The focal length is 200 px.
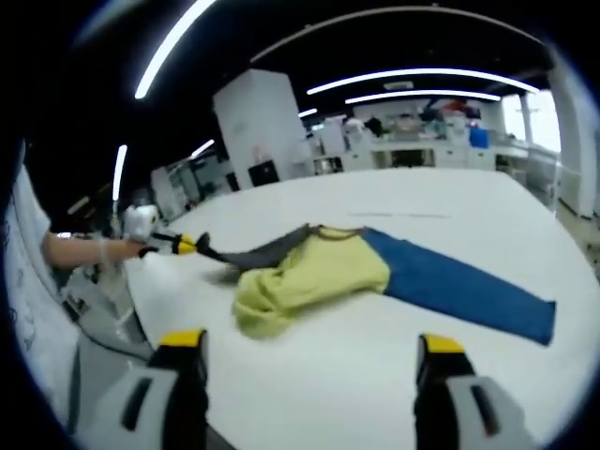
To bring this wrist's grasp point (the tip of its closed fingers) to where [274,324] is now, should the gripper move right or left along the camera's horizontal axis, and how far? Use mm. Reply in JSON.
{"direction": "left", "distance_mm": 61}

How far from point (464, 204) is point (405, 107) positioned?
6.253 m

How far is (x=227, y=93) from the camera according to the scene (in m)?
2.316

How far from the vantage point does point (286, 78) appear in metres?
2.624

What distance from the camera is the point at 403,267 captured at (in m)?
0.309

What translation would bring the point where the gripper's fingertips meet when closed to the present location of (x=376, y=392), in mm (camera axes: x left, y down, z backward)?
(-61, 103, -28)

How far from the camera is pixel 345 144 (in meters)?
2.319

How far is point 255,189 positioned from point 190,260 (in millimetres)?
977

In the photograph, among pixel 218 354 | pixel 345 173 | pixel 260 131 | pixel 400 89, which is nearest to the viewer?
pixel 218 354

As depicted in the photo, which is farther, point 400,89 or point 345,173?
point 400,89

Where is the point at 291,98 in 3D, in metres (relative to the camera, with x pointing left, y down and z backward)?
(0.315, -2.567, -2.801)

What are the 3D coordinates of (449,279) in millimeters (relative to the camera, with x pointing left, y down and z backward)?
(-223, 58, -250)

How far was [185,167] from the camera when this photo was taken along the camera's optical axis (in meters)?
4.865

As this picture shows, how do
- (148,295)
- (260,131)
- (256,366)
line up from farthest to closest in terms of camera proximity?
(260,131)
(148,295)
(256,366)

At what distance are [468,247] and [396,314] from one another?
0.725 feet

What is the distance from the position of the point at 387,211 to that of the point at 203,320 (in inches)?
20.84

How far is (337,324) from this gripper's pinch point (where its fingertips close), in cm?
14.3

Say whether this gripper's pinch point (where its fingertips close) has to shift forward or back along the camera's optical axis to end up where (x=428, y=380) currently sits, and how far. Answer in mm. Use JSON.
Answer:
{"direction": "back", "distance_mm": 72}

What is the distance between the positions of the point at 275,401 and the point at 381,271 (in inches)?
9.59

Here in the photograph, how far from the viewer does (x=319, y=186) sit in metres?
0.985

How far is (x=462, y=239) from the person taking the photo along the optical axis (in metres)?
0.321

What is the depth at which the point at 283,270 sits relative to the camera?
0.375m

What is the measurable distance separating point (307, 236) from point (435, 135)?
6012 millimetres

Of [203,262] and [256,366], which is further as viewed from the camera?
[203,262]

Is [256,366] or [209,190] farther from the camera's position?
[209,190]

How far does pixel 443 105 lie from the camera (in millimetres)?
3893

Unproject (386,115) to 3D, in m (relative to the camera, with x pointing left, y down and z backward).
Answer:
(-2.373, -3.886, -4.737)
